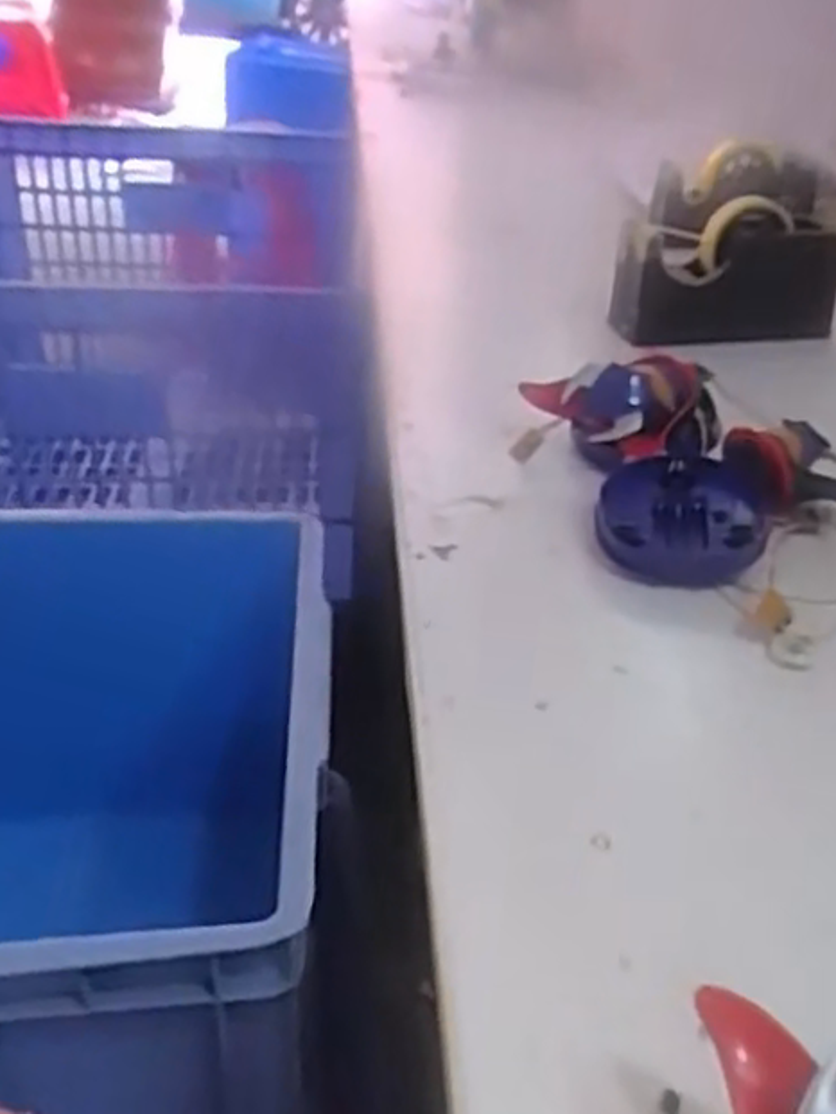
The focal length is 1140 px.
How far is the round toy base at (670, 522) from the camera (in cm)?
72.5
